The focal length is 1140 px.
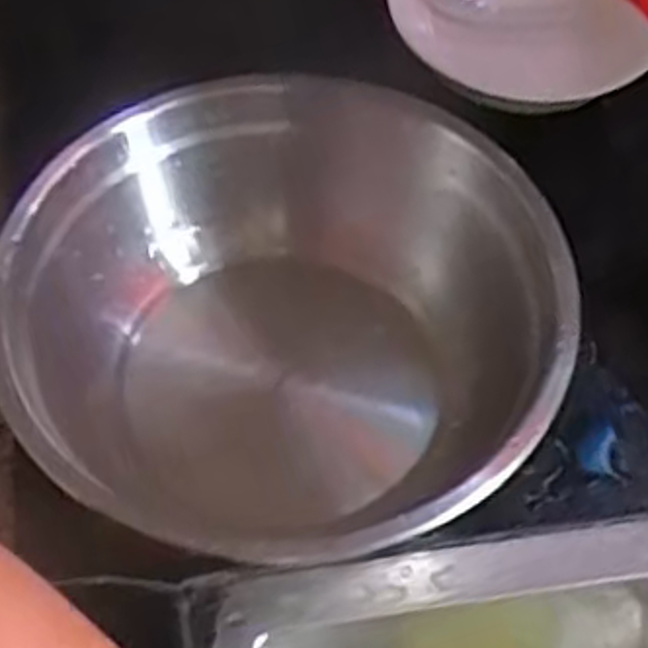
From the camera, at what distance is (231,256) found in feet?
1.809

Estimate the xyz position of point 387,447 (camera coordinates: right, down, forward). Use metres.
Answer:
(0.028, 0.056, 0.514)

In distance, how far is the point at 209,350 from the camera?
0.512 m

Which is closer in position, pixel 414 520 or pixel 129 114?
pixel 414 520

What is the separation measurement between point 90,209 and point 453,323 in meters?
0.172

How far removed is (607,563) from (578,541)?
1.4 cm

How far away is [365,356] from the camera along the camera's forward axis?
1.777ft

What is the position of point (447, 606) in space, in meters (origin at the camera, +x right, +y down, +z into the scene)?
(0.051, 0.117, 0.478)

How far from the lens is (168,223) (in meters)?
0.539

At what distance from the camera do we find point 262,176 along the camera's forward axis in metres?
0.530

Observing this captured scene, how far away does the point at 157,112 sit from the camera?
0.512 metres

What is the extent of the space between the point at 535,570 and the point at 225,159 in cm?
23.0

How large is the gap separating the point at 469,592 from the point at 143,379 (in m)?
0.169

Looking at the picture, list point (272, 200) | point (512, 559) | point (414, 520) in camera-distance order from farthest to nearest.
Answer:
point (272, 200), point (512, 559), point (414, 520)

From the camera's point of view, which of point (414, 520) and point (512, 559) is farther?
point (512, 559)

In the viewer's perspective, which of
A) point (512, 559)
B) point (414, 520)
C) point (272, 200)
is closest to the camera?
point (414, 520)

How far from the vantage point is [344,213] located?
52.7cm

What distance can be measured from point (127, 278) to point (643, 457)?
0.245 meters

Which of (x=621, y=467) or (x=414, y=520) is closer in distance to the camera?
(x=414, y=520)

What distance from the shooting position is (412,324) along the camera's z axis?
1.737 ft

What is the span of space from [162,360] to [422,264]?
4.99 inches

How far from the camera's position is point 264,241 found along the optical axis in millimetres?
544

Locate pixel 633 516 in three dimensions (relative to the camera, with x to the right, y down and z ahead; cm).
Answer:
(13.2, 8.2, 49.5)
